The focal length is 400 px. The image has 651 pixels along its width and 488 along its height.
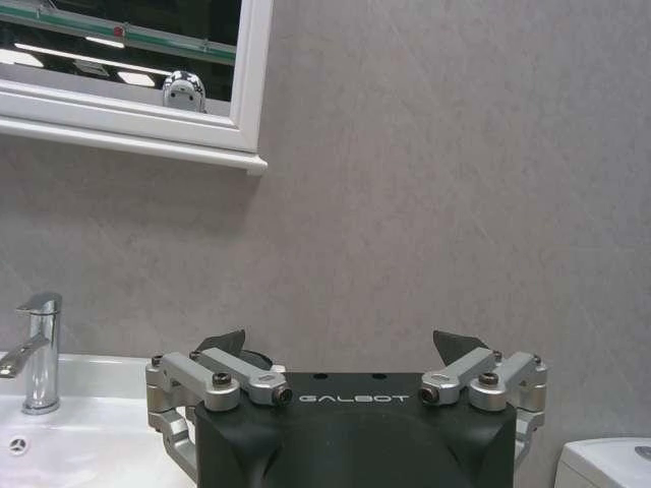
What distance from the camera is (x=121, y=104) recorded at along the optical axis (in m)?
0.60

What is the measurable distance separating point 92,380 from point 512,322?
0.86 m

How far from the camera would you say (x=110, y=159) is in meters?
0.69

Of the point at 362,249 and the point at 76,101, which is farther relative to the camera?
the point at 362,249

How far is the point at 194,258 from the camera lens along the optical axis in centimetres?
73.9

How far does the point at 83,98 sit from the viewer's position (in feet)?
1.93

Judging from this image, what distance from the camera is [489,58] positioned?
32.65 inches

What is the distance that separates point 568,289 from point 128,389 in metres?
0.95

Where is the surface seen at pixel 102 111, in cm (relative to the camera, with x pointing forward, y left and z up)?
(58.6, 32.4, 20.2)

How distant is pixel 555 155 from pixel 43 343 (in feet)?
3.46

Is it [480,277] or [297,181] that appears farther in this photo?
[480,277]

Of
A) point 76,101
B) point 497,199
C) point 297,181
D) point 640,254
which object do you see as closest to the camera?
point 76,101

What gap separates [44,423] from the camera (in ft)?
2.01

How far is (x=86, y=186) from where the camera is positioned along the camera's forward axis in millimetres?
691

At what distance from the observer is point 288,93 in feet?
2.46

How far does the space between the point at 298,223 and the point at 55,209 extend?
0.43 meters

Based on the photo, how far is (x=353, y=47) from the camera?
76.7 cm

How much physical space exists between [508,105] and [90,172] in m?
0.84

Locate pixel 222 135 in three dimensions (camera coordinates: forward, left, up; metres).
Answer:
(0.626, 0.155, 0.176)

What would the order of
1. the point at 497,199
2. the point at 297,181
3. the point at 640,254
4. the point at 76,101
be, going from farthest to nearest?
the point at 640,254 → the point at 497,199 → the point at 297,181 → the point at 76,101

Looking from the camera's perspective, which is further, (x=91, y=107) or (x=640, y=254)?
(x=640, y=254)

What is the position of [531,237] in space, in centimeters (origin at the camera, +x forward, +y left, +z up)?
(88.1, -47.1, 2.1)

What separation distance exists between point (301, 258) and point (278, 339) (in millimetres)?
166
